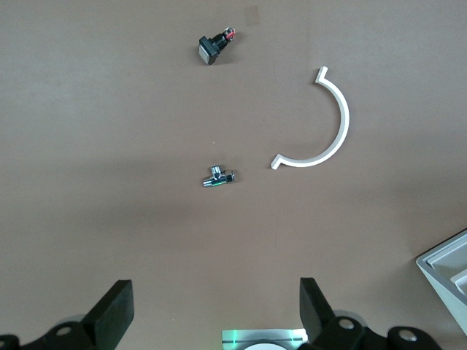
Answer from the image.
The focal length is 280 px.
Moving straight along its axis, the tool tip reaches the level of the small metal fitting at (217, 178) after 37.1 centimeters.
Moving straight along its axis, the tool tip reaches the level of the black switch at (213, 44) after 30.4 centimeters.
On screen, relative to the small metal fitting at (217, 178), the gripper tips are lower.
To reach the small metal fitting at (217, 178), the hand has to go left.
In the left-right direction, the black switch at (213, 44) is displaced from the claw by 2.6 centimeters left.
